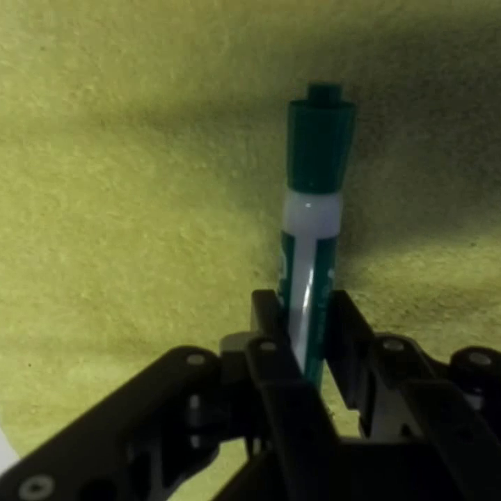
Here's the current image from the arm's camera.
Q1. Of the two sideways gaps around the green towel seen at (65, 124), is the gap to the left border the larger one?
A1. No.

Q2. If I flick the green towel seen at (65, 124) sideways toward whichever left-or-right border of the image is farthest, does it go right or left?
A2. Right.

